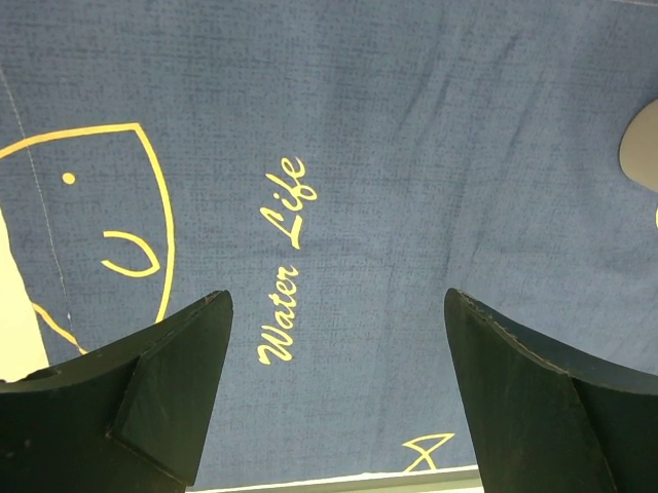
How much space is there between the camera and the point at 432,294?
29.7cm

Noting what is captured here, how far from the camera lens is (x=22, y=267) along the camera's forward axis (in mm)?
239

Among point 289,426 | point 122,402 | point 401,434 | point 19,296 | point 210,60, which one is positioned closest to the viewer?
point 122,402

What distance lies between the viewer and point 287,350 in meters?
0.30

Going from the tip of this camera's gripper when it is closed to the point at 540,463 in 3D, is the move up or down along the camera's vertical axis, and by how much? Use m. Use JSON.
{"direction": "down", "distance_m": 0.024}

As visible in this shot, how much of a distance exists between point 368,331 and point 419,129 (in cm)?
15.0

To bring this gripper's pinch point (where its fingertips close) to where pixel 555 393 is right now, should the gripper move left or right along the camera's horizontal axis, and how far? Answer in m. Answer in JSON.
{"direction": "right", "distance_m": 0.039}

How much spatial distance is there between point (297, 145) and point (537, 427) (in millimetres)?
191

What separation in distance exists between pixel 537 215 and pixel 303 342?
191mm

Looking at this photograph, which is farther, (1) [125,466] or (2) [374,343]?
(2) [374,343]

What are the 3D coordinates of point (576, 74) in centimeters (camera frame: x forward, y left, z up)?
(24.1, -14.7, 10.5)

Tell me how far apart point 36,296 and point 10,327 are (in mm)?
32

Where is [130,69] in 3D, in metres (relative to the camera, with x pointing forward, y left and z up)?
(0.200, 0.103, 0.090)

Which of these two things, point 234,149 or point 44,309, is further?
point 44,309

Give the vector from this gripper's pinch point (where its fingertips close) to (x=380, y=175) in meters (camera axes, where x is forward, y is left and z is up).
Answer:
(0.101, -0.028, 0.064)

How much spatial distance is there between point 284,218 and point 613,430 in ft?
0.70

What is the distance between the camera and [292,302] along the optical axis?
0.926 ft

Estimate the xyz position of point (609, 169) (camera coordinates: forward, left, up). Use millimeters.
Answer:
(277, -192, 54)

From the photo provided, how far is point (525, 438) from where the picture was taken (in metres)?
0.08

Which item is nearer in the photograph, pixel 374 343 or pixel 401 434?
pixel 374 343

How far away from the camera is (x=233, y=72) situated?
0.21 meters

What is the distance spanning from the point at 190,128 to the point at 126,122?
3.2cm

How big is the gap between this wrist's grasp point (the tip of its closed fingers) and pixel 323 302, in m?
0.14

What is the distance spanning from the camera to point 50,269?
0.793ft

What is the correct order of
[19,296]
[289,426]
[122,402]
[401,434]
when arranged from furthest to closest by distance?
[401,434] > [289,426] > [19,296] > [122,402]

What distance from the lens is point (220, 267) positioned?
0.850ft

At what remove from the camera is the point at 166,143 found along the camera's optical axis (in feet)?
0.72
